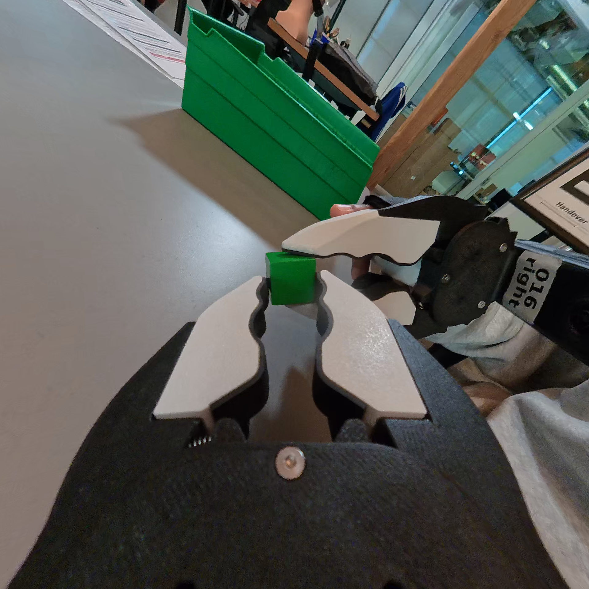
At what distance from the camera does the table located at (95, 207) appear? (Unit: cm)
18.5
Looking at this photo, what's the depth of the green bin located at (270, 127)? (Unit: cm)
32.4
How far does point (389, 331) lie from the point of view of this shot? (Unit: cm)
8.8
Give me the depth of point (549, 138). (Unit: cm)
322.6
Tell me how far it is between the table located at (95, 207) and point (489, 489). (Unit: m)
0.254
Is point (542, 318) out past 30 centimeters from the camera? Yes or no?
No
